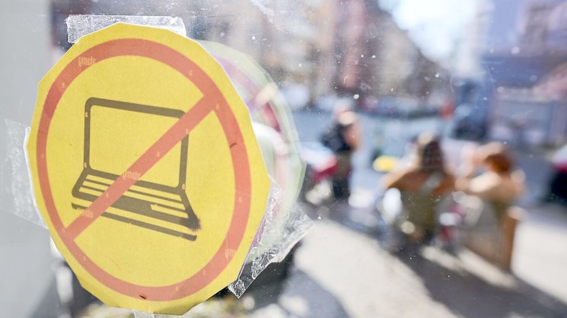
distant one of pixel [500, 65], pixel [307, 238]	Pixel [307, 238].
the clear tape at [104, 21] distance from lens	265mm.
pixel [501, 22]/the yellow sticker closer to camera	Pixel [501, 22].
line length the clear tape at [104, 21] to pixel [307, 238]	136mm.
depth reading for pixel [2, 241]	325mm.
